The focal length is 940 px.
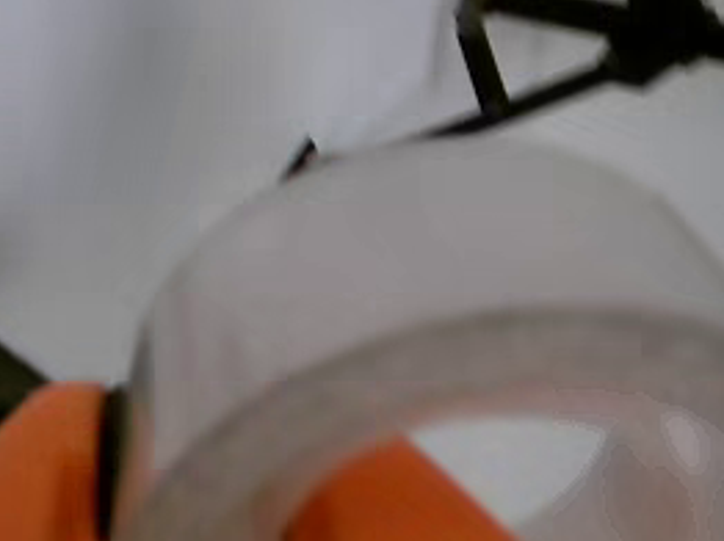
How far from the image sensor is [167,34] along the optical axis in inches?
10.88

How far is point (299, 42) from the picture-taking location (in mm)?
329

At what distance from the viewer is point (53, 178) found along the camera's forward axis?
0.26 meters

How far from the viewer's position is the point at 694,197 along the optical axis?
44.2 cm

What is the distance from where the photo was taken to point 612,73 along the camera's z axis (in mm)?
320

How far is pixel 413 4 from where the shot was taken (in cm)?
37.5

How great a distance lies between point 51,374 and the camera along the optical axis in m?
0.29

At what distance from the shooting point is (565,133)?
0.46 meters

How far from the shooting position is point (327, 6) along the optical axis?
1.094 feet
